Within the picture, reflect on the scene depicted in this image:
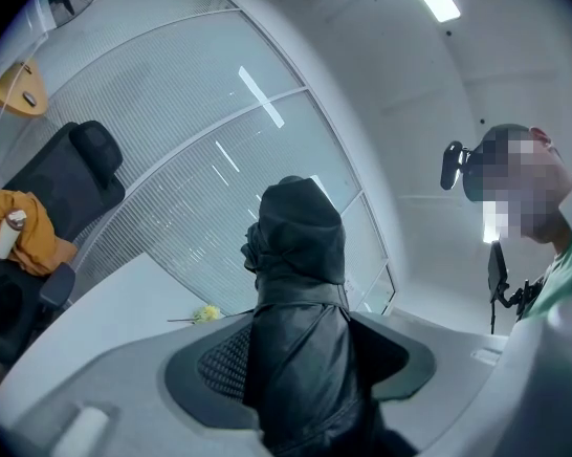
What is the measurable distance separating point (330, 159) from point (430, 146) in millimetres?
1457

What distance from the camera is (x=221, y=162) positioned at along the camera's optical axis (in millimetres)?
918

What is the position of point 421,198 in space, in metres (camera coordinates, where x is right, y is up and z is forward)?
(1.964, 0.471, 1.825)

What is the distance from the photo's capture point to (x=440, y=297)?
184.8 centimetres

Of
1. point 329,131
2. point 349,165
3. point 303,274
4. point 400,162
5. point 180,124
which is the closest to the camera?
point 303,274

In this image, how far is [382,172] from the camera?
1.796 metres

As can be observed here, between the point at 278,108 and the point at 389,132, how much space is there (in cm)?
157.2

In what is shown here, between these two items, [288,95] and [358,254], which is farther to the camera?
[358,254]

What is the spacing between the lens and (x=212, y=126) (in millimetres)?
855

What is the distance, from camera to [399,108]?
1.411m

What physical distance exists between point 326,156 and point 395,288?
2.532 m

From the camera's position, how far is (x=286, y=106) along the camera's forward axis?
1080mm

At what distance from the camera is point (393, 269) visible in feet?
6.953

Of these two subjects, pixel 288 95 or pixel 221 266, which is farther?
pixel 288 95

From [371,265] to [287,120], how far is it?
180.2 cm

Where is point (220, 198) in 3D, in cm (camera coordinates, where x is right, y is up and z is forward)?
(-40.0, 18.4, 93.5)

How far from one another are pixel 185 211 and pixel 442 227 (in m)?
3.145

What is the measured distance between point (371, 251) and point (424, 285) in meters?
1.747

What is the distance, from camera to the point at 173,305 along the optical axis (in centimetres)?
58.9

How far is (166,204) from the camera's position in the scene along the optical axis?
0.792 meters

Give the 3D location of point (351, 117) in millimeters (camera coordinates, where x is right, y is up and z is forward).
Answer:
(684, 1221, 1451)

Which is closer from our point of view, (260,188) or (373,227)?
(260,188)

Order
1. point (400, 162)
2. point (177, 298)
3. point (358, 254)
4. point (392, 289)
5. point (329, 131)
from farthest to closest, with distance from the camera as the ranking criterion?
point (392, 289)
point (400, 162)
point (358, 254)
point (329, 131)
point (177, 298)
